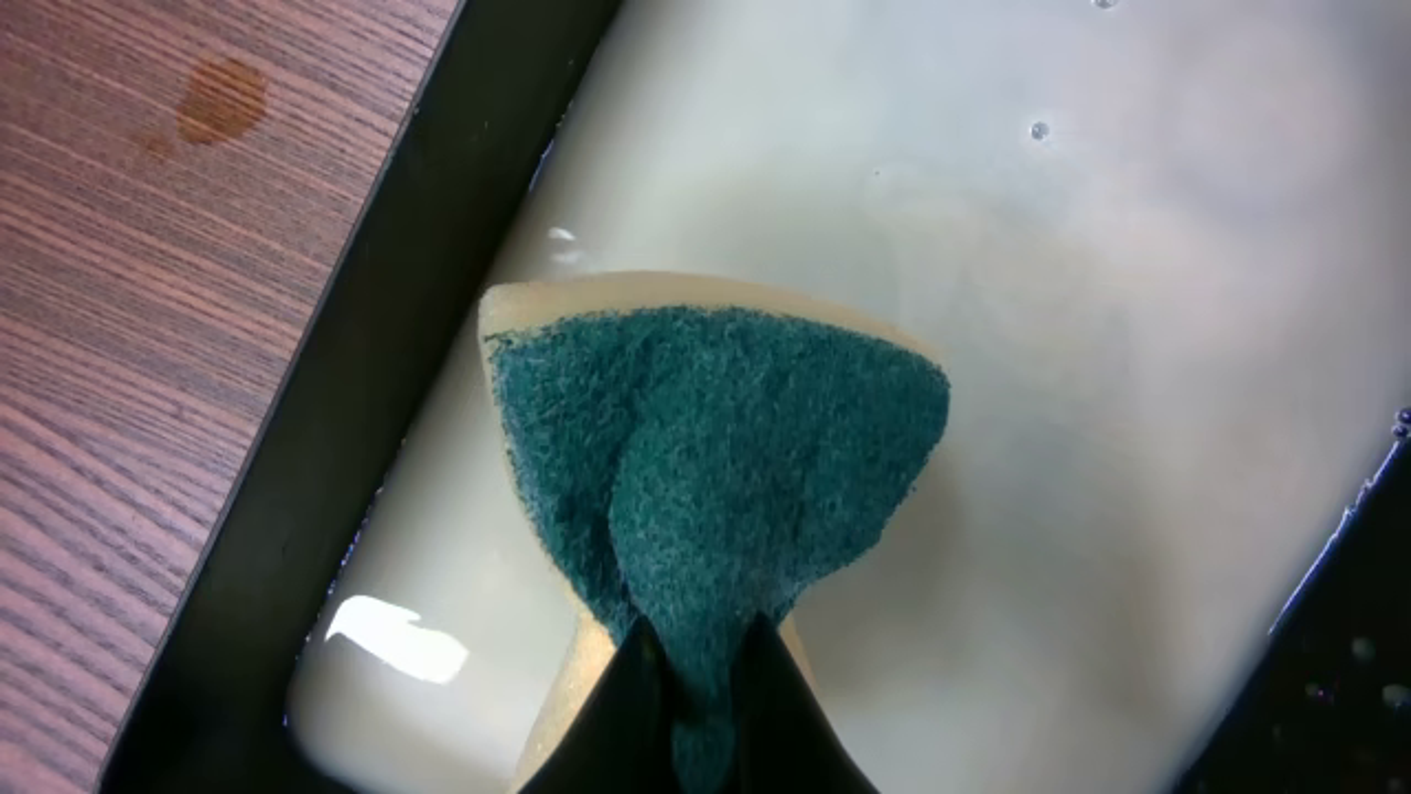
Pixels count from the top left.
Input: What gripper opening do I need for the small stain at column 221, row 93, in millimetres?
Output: It measures about 18 millimetres.
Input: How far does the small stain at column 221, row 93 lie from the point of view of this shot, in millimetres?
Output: Roughly 143 millimetres from the viewpoint.
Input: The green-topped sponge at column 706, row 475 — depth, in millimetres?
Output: I'd say 90 millimetres.
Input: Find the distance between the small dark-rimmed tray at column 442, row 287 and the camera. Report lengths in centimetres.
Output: Looks like 12.9 centimetres.
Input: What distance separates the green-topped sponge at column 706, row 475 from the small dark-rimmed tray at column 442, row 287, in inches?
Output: I get 2.7 inches.
